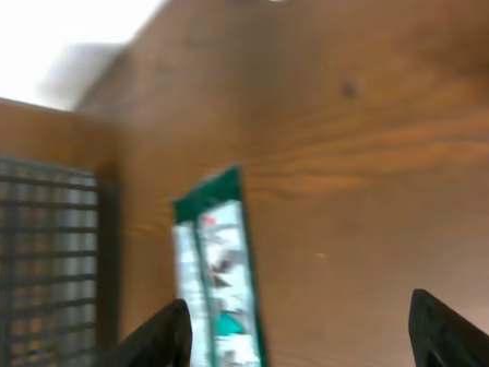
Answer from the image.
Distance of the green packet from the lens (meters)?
0.376 m or so.

